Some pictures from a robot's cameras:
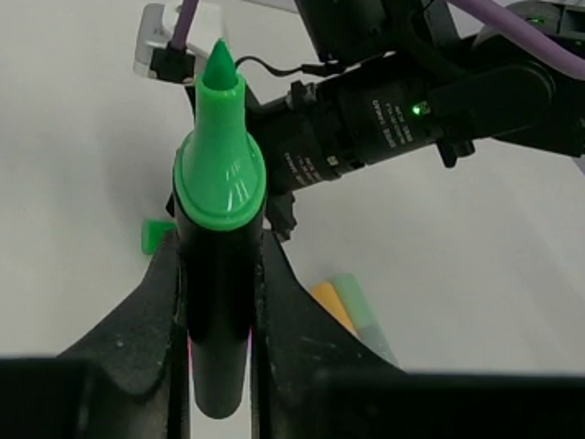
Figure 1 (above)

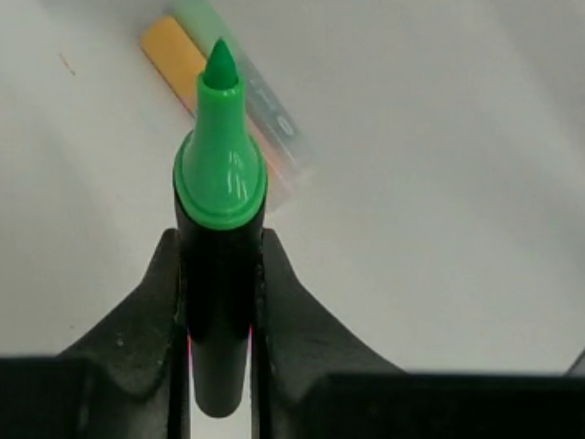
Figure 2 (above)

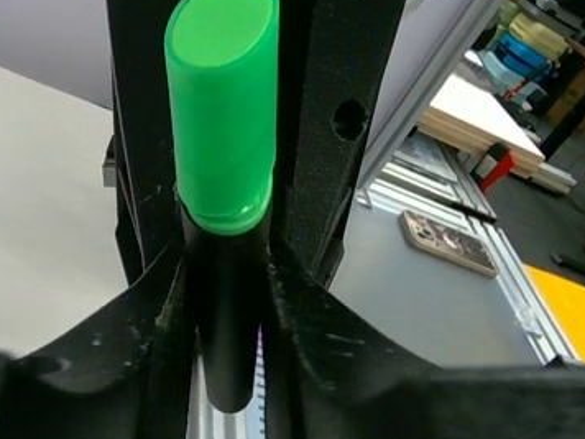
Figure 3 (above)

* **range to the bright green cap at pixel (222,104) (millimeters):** 92
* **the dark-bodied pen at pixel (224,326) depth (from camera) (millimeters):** 127
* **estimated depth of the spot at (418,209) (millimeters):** 995
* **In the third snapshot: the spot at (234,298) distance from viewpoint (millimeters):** 122
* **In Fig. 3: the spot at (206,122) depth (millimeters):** 94
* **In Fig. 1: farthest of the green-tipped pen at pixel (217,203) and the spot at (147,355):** green-tipped pen at pixel (217,203)
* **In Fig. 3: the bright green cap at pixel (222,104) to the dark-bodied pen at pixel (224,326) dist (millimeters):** 52
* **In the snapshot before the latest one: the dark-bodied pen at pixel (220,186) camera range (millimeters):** 110
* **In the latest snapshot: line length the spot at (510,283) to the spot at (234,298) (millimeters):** 889
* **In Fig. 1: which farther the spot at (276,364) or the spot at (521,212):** spot at (521,212)
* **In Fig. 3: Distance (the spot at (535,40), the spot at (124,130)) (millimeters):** 4668
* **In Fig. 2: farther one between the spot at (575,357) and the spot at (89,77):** spot at (575,357)
